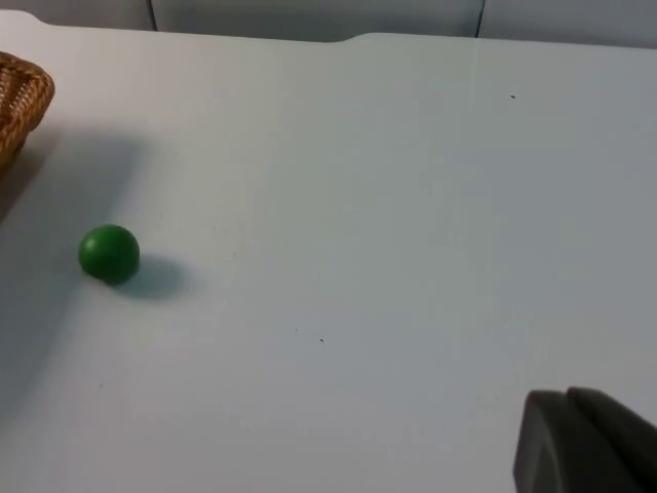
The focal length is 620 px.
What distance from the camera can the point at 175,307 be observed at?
1.565 feet

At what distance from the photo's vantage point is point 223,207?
548 millimetres

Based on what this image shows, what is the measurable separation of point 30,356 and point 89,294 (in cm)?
6.3

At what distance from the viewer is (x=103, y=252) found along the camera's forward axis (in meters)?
0.46

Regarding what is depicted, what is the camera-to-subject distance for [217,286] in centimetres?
49.1

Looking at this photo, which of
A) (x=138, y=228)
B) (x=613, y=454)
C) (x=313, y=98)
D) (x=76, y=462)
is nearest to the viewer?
(x=613, y=454)

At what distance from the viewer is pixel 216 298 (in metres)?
0.48

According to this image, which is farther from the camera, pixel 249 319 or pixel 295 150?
pixel 295 150

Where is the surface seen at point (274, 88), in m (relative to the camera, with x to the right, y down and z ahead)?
(-0.056, -0.187, 0.666)

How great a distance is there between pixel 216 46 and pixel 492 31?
1.130 feet

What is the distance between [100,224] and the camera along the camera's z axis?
0.53 metres

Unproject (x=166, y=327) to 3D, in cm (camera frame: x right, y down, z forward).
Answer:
(-11.9, 4.7, 46.6)

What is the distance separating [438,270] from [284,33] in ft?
1.48

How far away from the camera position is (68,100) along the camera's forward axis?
647mm

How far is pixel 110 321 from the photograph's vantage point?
1.535ft

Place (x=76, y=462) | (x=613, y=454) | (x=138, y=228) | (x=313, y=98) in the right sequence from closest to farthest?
1. (x=613, y=454)
2. (x=76, y=462)
3. (x=138, y=228)
4. (x=313, y=98)

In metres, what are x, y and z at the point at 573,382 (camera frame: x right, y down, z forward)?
(0.172, 0.083, 0.441)

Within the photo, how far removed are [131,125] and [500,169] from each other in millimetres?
359

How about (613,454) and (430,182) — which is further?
(430,182)

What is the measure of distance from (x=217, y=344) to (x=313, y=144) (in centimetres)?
24.1

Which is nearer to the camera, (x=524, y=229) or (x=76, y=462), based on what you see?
(x=76, y=462)

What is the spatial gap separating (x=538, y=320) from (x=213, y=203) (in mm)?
288

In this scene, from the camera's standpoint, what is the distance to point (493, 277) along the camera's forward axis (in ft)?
1.64
